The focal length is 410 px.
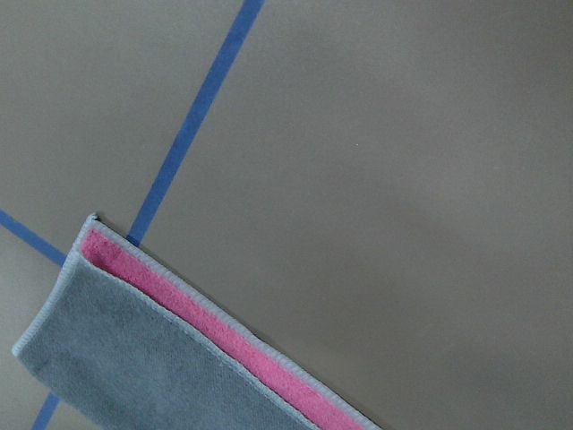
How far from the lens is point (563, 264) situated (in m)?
0.213

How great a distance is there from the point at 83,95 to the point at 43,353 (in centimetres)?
18.8

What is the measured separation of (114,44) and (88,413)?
0.841 feet

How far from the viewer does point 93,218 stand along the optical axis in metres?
0.270

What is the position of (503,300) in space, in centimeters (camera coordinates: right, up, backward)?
(11.7, -4.7, -22.2)

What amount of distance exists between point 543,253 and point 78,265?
0.912 ft

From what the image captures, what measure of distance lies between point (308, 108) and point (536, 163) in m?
0.120

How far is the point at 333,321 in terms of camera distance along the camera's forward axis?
0.246m

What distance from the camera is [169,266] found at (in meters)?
0.266

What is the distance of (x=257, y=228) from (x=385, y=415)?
0.447 ft

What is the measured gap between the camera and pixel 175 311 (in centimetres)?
26.9

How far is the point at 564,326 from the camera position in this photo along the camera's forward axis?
0.714 ft

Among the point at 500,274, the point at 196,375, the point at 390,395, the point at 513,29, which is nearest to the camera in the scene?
the point at 513,29

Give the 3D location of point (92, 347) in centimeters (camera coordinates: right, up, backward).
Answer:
(-13.7, -9.4, -29.0)

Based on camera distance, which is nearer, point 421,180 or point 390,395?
point 421,180

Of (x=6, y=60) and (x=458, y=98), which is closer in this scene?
(x=458, y=98)

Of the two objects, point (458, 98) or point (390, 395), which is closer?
point (458, 98)

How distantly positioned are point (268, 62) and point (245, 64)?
0.51 inches

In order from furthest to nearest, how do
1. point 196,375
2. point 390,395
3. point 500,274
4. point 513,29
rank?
point 196,375, point 390,395, point 500,274, point 513,29

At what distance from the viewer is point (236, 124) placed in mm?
238

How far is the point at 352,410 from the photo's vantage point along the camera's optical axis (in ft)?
0.819

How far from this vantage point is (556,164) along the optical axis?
0.205m

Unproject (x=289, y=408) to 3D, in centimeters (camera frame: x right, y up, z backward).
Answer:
(0.2, -12.2, -25.8)
